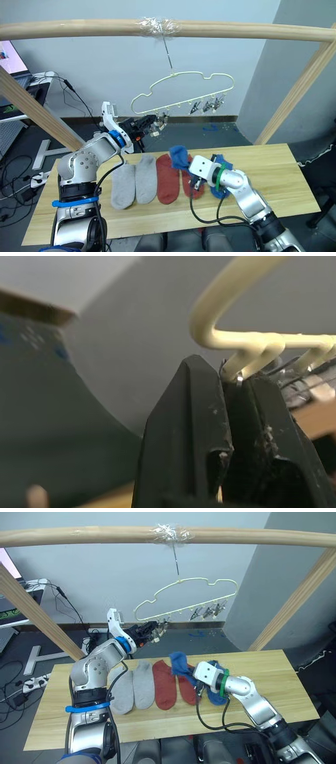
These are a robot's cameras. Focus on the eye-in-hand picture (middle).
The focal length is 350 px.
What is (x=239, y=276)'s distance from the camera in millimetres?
63

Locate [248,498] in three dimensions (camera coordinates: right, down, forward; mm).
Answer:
(16, 23, 69)

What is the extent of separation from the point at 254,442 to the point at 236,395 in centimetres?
1.4

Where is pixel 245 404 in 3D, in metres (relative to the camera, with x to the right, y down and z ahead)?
(0.017, 0.005, 0.075)

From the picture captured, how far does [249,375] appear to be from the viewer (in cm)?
8.1

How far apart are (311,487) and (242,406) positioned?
0.072 ft

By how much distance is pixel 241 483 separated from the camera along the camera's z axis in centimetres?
7.0

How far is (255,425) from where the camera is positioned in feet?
0.23

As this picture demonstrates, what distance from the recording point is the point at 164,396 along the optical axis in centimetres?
7.8

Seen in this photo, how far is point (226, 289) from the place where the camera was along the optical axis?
6.4cm

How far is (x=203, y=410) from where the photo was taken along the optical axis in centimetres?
7.0

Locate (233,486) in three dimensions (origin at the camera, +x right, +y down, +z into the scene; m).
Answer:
(0.013, 0.022, 0.072)

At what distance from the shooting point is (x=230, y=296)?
0.212 feet

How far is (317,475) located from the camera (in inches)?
2.50
